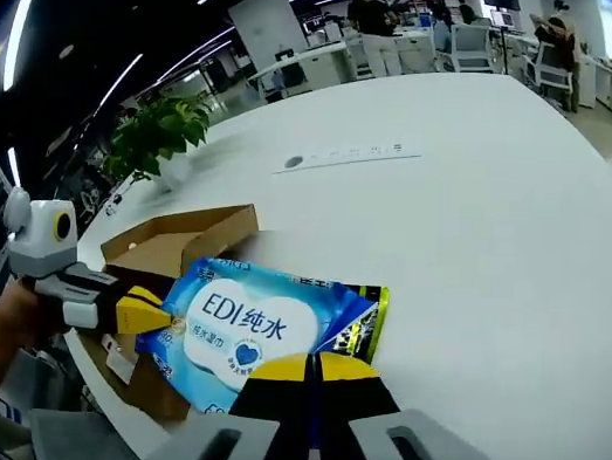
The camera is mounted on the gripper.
distance camera the white table located at (x=500, y=226)
Use cm. Answer in a sentence.

The depth at the white table located at (x=500, y=226) is 23.0 centimetres.

I want to know how far the spot at (x=476, y=333) is from the camera. Use cm. Answer in a sentence.

The spot at (x=476, y=333) has a depth from the camera of 17.1 centimetres.

The spot at (x=242, y=124) and the spot at (x=279, y=289): which is further from the camera? Answer in a sentence.

Of the spot at (x=242, y=124) and the spot at (x=279, y=289), the more remote from the camera is the spot at (x=242, y=124).

For the spot at (x=251, y=156) and the spot at (x=199, y=64), which is farther from the camera? Answer in a sentence.

Comparing the spot at (x=251, y=156) with the spot at (x=199, y=64), the object at greater depth is the spot at (x=199, y=64).

Depth reading at the spot at (x=215, y=272) in cm? Answer in a sentence.

The estimated depth of the spot at (x=215, y=272) from the camera is 19.9 centimetres.

Please give distance of the spot at (x=242, y=124) from the spot at (x=199, y=64). Use cm. Answer in a sentence.

As the crow flies, the spot at (x=242, y=124) to the spot at (x=199, y=64) is 591.3 centimetres.

Find the real distance, not the image one, between the spot at (x=219, y=141) and the spot at (x=215, y=272). Use cm. Answer in a sentence.

Going straight from the spot at (x=219, y=141) to the spot at (x=215, y=272) covers 81.8 centimetres.

